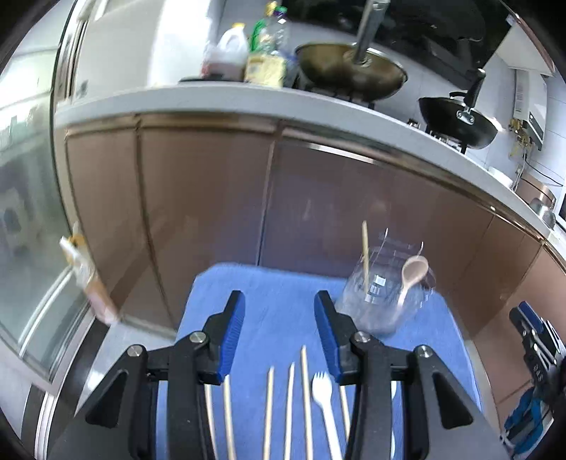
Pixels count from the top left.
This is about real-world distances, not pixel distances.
* **pixel x=123, y=255 to pixel x=200, y=108 dist:** 41.6 cm.
* **nearer the camera, pixel x=375, y=366 or pixel x=156, y=89:** Pixel x=375, y=366.
* **pixel x=290, y=64 or pixel x=347, y=147 farther away:** Pixel x=290, y=64.
* **pixel x=123, y=255 z-depth:** 45.7 cm.
* **pixel x=426, y=202 range from camera:** 35.1 cm.
* **measured distance pixel x=426, y=202 to pixel x=156, y=89:** 52.4 cm.
